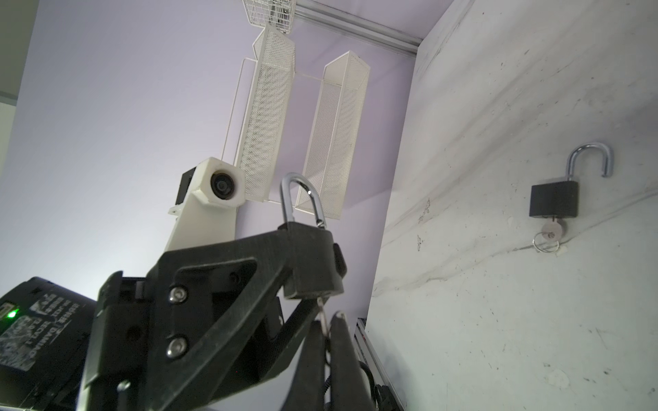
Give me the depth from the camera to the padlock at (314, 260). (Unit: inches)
about 3.8 in
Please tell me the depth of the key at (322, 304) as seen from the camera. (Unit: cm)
about 10.7 cm
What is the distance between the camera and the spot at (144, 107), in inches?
about 22.2 in
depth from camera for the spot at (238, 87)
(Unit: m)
about 0.579 m
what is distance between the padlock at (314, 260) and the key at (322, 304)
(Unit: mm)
about 25 mm
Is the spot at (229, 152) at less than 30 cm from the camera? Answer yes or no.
no
